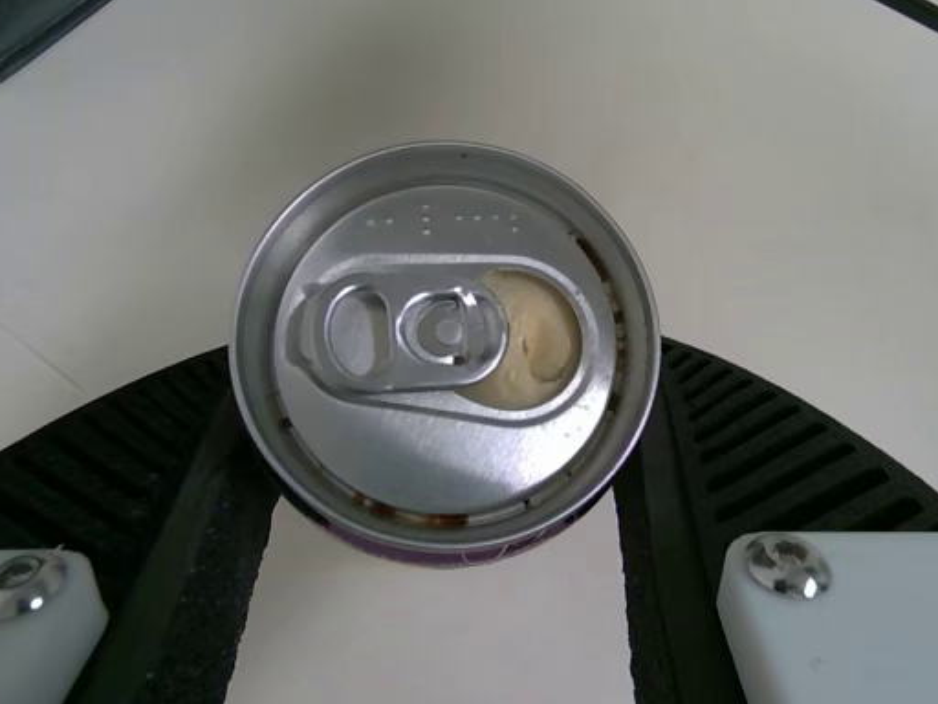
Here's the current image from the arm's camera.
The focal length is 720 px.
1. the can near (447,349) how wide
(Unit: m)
Just about 0.06 m.
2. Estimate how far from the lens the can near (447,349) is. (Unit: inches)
Depth: 4 in.
